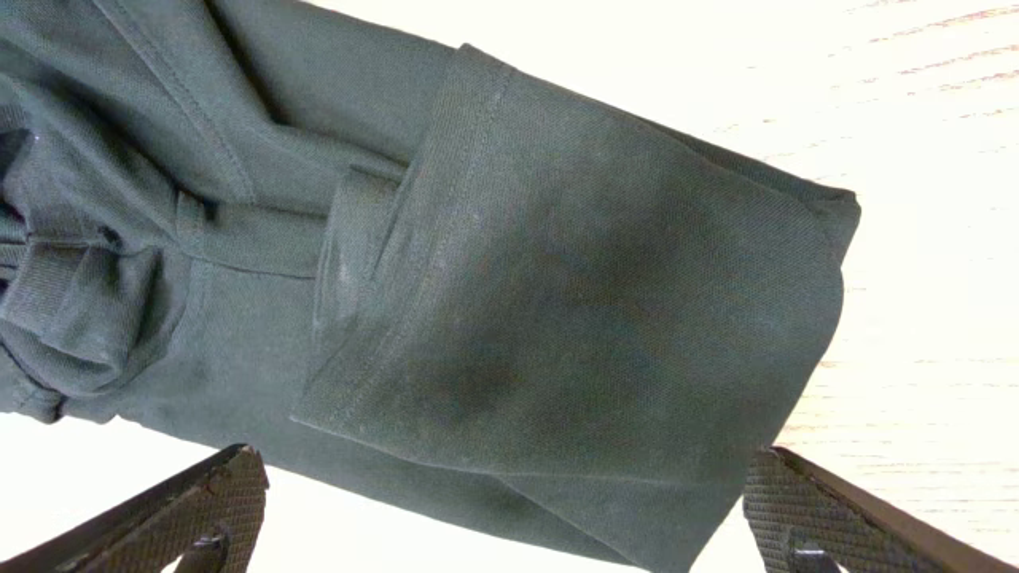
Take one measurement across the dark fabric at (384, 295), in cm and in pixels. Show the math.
True span ≈ 19.6 cm
Endpoints: (337, 485), (447, 48)
Span in the image = √((447 - 337)² + (485 - 48)²) = 451 px
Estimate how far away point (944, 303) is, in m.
0.181
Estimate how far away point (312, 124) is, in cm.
20.3
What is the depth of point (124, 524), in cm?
6.3
